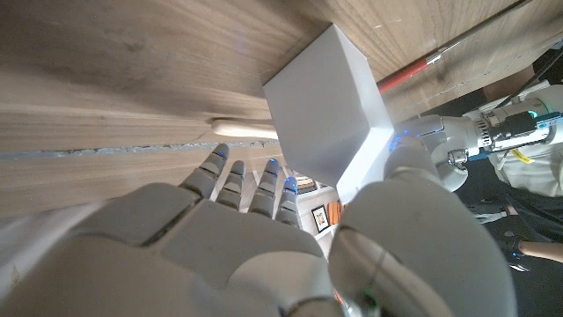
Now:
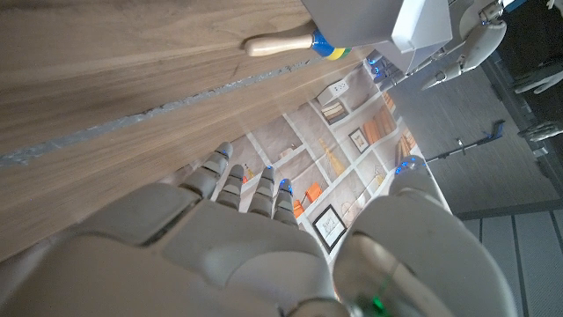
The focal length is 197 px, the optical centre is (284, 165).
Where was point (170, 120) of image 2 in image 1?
[107, 160]
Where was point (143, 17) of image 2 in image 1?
[84, 83]
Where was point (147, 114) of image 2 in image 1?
[73, 153]
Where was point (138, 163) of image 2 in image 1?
[52, 189]
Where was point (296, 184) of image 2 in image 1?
hidden
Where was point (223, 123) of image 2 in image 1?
[179, 170]
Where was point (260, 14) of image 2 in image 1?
[233, 105]
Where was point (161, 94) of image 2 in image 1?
[98, 140]
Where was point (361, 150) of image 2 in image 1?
[320, 228]
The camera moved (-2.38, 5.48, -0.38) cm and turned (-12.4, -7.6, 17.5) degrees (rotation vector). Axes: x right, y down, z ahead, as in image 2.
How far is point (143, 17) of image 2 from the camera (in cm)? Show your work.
Same point in image 1: (84, 83)
Lens distortion: small, but non-square pixels can throw off triangulation
Estimated depth: about 13.0 cm
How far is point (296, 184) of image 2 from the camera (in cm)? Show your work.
Same point in image 1: hidden, so can't triangulate
Estimated depth: about 59.3 cm
